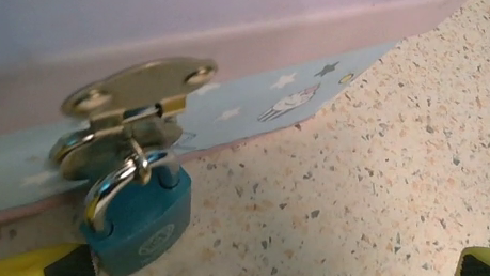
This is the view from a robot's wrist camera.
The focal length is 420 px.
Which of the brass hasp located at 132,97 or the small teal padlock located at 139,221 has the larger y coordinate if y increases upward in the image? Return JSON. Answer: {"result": "the brass hasp"}
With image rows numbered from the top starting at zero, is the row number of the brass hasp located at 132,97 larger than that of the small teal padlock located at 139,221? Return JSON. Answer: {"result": "no"}
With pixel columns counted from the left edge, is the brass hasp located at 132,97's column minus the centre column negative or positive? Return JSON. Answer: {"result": "negative"}
